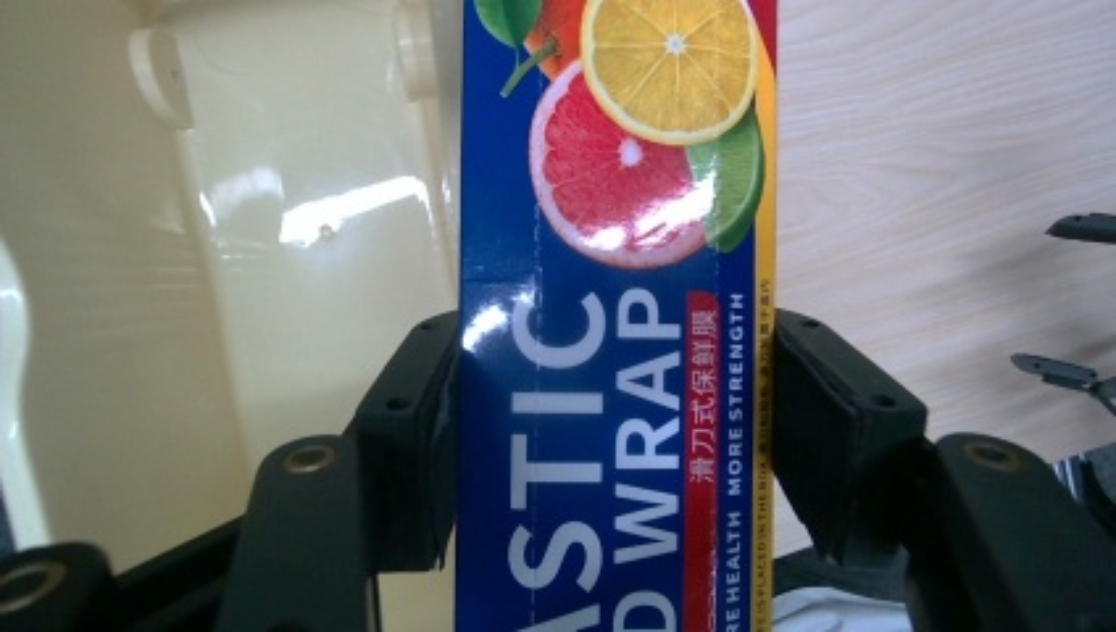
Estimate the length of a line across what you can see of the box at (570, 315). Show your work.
Real size ≈ 5.0 cm
Edge pixels: (458, 314), (771, 317)
Size in pixels = √((771 − 458)² + (317 − 314)²) = 313 px
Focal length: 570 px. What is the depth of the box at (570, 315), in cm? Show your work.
Depth = focal length × real size / size in pixels = 570 × 5.0 / 313 = 9.1 cm
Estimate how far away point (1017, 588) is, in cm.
4.8
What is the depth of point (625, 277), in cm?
8.9
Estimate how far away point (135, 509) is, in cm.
22.9
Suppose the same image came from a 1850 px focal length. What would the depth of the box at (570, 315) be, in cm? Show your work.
Depth = focal length × real size / size in pixels = 1850 × 5.0 / 313 = 29.6 cm
